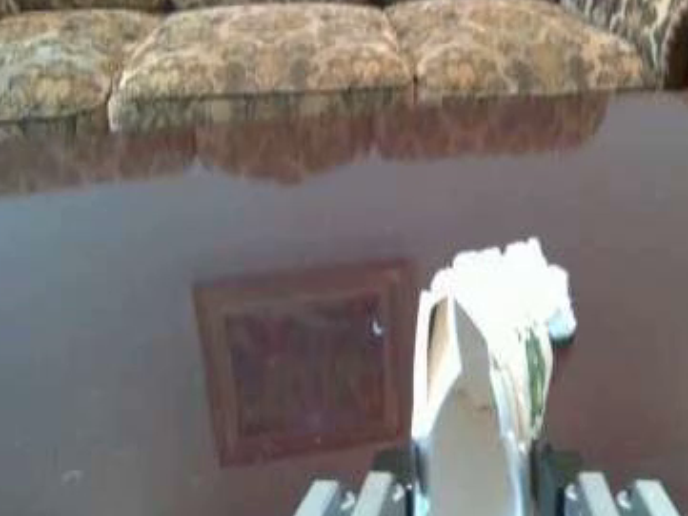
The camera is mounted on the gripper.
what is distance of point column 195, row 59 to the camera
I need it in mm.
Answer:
1244 millimetres
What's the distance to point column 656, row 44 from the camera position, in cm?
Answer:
123.0 centimetres
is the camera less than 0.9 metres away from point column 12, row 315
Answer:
yep
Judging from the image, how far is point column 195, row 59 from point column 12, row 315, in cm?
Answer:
78.4 centimetres
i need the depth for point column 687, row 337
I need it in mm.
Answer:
438 millimetres
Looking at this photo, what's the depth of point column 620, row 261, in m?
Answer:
0.528 metres
